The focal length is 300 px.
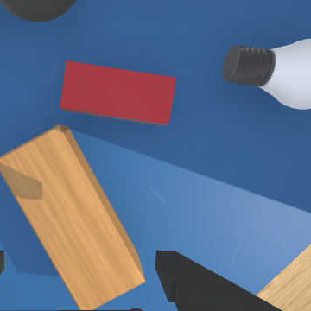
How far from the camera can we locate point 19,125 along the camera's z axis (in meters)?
0.221

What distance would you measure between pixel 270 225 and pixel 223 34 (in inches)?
6.21

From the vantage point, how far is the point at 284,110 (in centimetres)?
25.6

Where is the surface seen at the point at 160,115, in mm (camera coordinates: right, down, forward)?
(3, -28, 212)

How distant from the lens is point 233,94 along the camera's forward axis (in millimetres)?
248

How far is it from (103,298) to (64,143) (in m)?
0.102

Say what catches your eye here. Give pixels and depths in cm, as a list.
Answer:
- block (72,218): 18.4 cm
- bulb (291,71): 21.1 cm

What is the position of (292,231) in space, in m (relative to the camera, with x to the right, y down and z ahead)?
(0.110, 0.062, 0.264)

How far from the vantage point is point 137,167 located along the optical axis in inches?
9.41

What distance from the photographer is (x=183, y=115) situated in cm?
24.2

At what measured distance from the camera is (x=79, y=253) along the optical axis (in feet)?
0.610

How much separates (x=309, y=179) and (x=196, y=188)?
3.60 inches

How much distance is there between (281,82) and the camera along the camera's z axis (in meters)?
0.216

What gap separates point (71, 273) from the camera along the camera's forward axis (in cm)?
18.6
